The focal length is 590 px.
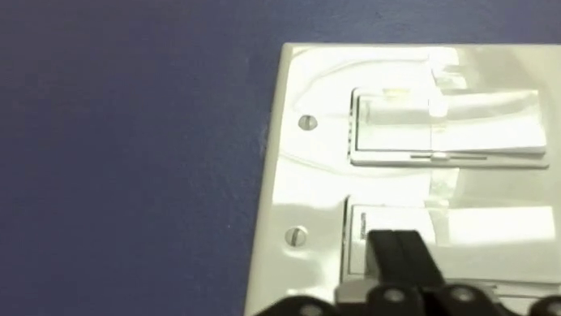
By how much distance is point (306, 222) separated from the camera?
19.4cm

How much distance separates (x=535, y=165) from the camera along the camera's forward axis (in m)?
0.20

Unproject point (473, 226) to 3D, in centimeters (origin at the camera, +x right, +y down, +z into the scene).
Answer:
(6.1, 2.1, 18.5)

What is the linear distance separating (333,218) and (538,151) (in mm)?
73

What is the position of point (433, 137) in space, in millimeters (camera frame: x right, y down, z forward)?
(53, -7, 207)

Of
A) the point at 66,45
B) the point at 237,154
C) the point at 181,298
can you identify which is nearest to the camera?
the point at 181,298

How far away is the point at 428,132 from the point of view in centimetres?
20.8

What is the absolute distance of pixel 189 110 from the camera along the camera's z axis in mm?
228

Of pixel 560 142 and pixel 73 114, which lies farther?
pixel 73 114

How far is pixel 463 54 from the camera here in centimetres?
22.9

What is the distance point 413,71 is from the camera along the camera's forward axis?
0.23 m

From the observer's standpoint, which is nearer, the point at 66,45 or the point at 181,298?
the point at 181,298

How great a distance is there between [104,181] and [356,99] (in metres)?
0.10

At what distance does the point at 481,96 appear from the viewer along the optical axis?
0.21m

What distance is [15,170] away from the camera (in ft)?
0.71

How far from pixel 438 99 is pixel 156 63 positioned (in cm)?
11.2

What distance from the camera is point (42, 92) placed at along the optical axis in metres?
0.24

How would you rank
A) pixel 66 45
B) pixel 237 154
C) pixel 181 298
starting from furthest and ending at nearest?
1. pixel 66 45
2. pixel 237 154
3. pixel 181 298

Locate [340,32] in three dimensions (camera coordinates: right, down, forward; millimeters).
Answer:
(25, -51, 245)

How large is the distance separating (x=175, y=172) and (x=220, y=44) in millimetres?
64

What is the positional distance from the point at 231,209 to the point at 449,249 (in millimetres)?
73

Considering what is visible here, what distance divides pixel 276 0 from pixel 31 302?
0.15 m
